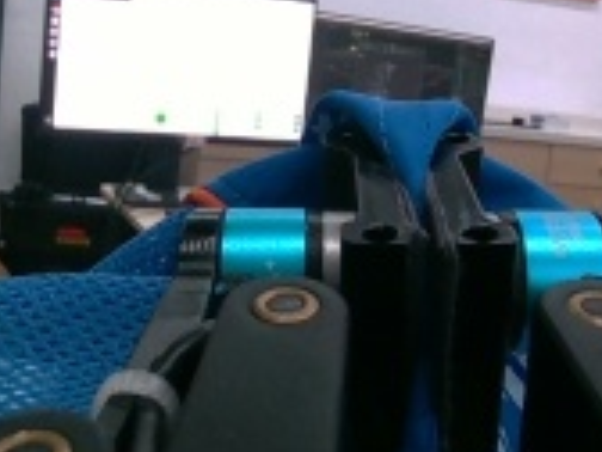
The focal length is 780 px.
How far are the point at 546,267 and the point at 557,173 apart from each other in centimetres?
293.2

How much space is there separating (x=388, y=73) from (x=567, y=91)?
183.3 cm

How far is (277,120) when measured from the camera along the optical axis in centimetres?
183.3

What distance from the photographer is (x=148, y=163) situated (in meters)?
1.865

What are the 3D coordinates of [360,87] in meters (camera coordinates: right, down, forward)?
(0.150, -0.350, 1.941)

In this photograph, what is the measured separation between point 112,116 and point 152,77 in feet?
0.398

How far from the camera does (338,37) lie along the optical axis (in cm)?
190.8

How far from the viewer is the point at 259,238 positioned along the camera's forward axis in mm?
96

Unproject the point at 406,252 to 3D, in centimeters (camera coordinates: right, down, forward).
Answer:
(1.2, 0.3, 8.9)

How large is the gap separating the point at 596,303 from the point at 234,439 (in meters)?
0.038

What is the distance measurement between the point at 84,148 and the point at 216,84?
1.229 m

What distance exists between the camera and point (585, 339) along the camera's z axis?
0.070 meters

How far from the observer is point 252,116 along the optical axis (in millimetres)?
1807

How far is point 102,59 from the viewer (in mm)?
1650

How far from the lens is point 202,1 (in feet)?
5.578

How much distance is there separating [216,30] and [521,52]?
6.733 ft

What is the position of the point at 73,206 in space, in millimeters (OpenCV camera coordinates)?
(-794, -74, 2749)

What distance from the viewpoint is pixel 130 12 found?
1648mm
